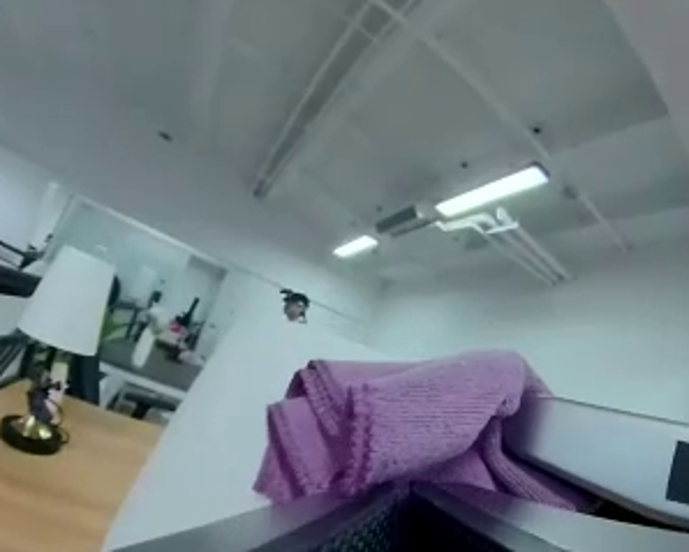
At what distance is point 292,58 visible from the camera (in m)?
3.231

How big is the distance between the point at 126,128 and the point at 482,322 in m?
6.251

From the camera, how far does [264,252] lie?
6.278 meters

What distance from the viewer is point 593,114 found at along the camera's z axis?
2192 mm

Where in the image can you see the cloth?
[398, 421]

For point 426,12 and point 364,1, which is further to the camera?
point 364,1

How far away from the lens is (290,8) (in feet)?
8.780

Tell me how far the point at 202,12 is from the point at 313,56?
1201 millimetres

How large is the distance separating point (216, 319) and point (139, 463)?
5.597 metres

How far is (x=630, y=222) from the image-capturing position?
2710 millimetres

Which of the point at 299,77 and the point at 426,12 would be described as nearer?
the point at 426,12

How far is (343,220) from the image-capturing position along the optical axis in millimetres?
5970

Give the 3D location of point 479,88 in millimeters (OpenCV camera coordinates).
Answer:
(867, -1290, 2115)

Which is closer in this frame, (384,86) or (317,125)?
(384,86)

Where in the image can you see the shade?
(70,301)

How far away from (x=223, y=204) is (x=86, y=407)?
5.528 meters

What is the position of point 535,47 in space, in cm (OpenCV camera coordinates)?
(127.0, -166.4, 202.4)

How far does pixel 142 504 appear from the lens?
0.155 meters

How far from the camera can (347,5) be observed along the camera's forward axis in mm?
2468
